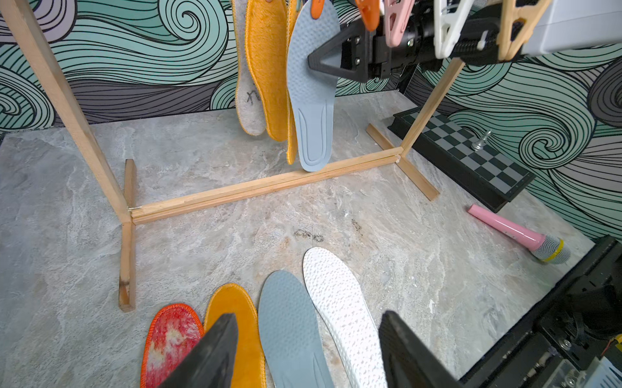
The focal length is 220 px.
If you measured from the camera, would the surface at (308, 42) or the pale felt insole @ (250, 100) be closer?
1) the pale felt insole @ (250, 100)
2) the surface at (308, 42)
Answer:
2
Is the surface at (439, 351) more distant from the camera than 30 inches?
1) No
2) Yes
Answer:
1
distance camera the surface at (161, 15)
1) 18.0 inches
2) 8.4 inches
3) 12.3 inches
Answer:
1
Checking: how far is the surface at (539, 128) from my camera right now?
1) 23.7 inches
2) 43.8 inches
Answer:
1
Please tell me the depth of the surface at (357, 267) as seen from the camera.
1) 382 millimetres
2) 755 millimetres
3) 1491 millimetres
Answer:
1
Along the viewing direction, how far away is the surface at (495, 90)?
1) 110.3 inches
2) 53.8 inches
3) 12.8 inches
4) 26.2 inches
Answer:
4
